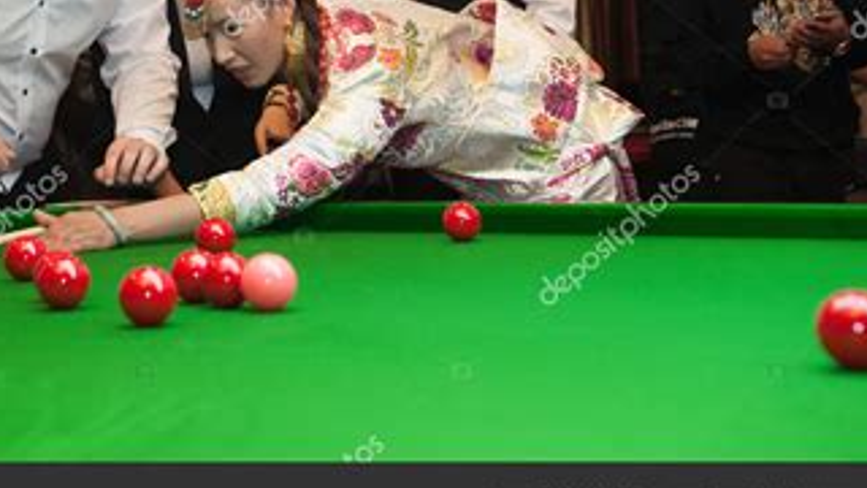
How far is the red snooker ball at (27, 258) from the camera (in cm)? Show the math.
Opposite edges: (26, 235), (26, 281)
Real span: about 6.8 cm
Span in the image = 281 - 235 = 46 px
Focal length: about 1460 px
Distance = focal length * real span / span in the image = 1460 * 6.8 / 46 = 215.8 cm
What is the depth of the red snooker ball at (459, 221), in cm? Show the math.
Opposite edges: (461, 201), (461, 242)
Real span: about 6.6 cm
Span in the image = 242 - 201 = 41 px
Distance = focal length * real span / span in the image = 1460 * 6.6 / 41 = 235.0 cm
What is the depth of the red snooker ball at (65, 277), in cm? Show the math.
Opposite edges: (62, 250), (62, 310)
Real span: about 7.4 cm
Span in the image = 310 - 250 = 60 px
Distance = focal length * real span / span in the image = 1460 * 7.4 / 60 = 180.1 cm
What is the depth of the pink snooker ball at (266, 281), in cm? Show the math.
Opposite edges: (268, 252), (268, 311)
Real span: about 7.1 cm
Span in the image = 311 - 252 = 59 px
Distance = focal length * real span / span in the image = 1460 * 7.1 / 59 = 175.7 cm
